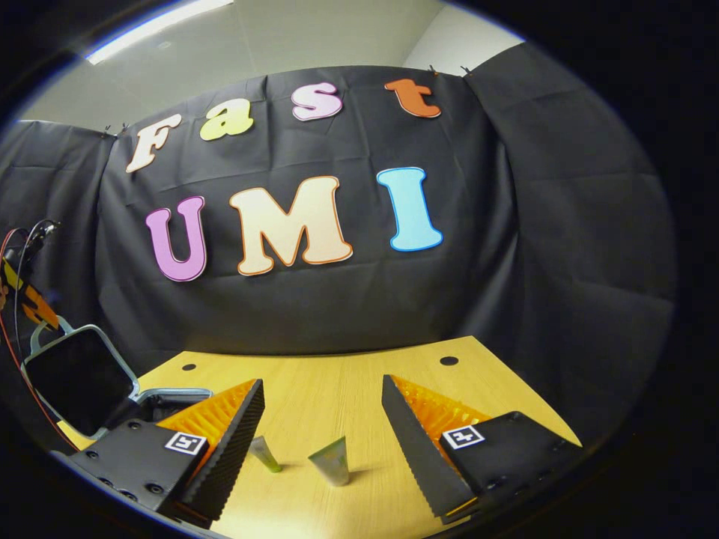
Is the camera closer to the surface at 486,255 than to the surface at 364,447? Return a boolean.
false

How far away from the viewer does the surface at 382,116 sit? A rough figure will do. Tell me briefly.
Close to 71 cm.

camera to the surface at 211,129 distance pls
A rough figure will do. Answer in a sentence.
Its depth is about 65 cm.

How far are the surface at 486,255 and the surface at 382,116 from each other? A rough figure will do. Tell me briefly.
~67 cm

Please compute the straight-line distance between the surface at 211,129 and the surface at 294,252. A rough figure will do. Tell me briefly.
Roughly 68 cm.

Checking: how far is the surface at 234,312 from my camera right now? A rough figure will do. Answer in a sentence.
I'd say 70 cm.

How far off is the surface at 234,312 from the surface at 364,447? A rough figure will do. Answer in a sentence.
It's about 62 cm.

